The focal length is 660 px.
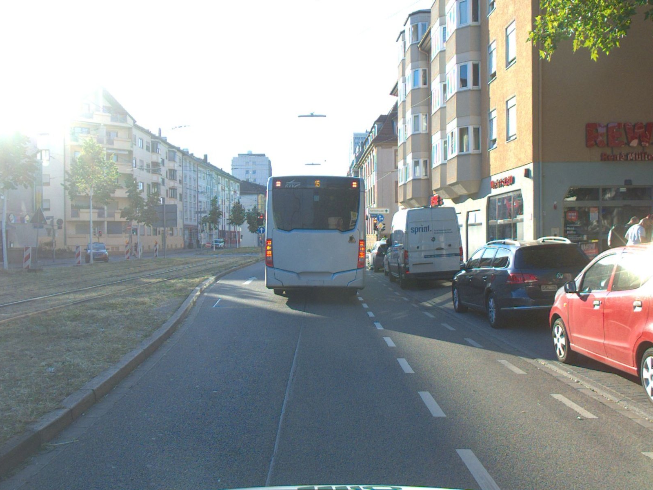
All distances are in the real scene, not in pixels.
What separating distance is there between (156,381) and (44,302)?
418 inches

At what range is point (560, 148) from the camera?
2357 centimetres

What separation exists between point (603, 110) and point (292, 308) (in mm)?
14704

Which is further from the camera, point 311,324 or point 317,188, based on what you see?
point 317,188

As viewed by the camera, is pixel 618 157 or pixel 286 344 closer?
pixel 286 344

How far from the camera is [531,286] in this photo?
1100 cm

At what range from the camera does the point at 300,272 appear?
16106 mm

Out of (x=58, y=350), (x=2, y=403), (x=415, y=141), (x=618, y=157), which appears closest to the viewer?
(x=2, y=403)

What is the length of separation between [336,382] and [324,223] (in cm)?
898

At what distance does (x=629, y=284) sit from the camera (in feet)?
23.1

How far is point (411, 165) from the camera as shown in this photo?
4365cm

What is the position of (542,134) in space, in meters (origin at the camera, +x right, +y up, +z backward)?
(7.64, 3.71, -23.46)

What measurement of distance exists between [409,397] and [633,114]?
20.6 meters

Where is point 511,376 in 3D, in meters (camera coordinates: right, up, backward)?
(2.18, -1.48, -7.82)

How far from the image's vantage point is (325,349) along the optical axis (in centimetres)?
963

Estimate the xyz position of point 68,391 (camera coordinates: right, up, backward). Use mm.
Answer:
(-2429, -1314, -6172)

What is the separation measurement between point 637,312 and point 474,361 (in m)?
2.62

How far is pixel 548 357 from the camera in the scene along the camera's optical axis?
351 inches

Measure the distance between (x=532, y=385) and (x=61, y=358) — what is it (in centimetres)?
547

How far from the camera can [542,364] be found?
8562 mm

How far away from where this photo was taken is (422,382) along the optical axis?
24.4 ft

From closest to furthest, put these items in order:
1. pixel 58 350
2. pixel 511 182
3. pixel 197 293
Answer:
pixel 58 350 < pixel 197 293 < pixel 511 182

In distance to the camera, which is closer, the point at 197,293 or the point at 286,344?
the point at 286,344
